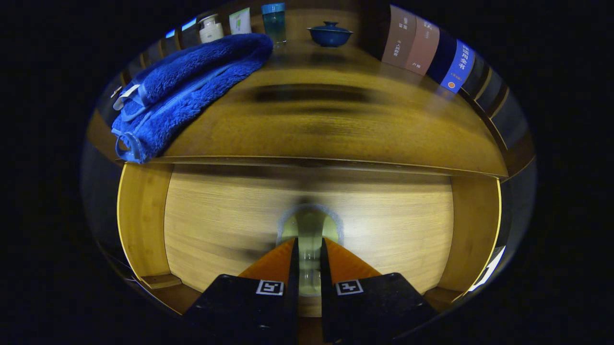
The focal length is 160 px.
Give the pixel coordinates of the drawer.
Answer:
[383, 225]

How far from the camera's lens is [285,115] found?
86 millimetres

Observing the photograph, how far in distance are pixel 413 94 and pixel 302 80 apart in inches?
4.08

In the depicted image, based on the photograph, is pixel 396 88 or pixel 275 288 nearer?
pixel 275 288

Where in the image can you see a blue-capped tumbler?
[274,21]

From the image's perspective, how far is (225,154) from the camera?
78 mm

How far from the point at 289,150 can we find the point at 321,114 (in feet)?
0.111

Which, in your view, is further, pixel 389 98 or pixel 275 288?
pixel 389 98

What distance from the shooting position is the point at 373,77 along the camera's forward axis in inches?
4.25

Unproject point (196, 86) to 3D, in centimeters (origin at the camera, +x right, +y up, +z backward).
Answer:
(-8.9, 8.3, -7.4)

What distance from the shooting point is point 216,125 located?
0.279 feet

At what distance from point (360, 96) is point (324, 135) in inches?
2.06

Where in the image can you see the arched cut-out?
(311, 223)

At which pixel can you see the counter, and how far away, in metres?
[336, 124], 0.084 metres

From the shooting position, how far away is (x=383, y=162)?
3.02 inches

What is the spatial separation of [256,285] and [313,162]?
0.078 m

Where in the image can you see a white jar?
[211,28]

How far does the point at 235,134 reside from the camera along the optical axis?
0.082 m

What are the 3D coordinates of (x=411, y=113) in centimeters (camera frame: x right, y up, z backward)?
(7.6, 5.6, -9.0)

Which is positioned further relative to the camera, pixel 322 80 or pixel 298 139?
pixel 322 80

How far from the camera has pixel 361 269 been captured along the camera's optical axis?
0.079 m

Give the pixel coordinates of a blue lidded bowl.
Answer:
[330,34]

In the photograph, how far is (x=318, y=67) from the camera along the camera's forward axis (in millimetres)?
111
